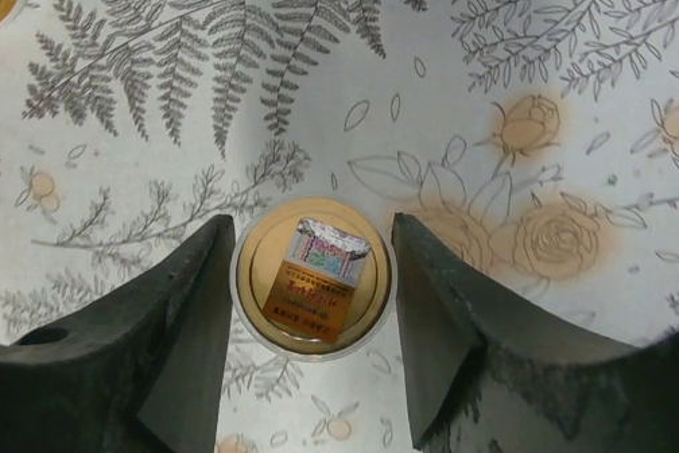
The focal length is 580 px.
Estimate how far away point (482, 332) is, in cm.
7.6
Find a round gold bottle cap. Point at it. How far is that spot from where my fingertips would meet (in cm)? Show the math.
Where the fingertips would meet: at (313, 229), depth ≈ 14.9 cm
Round gold bottle cap: at (266, 242), depth ≈ 14.0 cm
Forward = object depth − fingertip depth = 14.0 − 14.9 = -0.9 cm
Right of the fingertips ≈ -1.1 cm
Down from the fingertips ≈ 0.2 cm
Distance = √(forward² + right² + down²) = √((-0.9)² + (-1.1)² + 0.2²) = 1.4 cm
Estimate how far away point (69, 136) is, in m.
0.22
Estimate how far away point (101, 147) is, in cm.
22.2
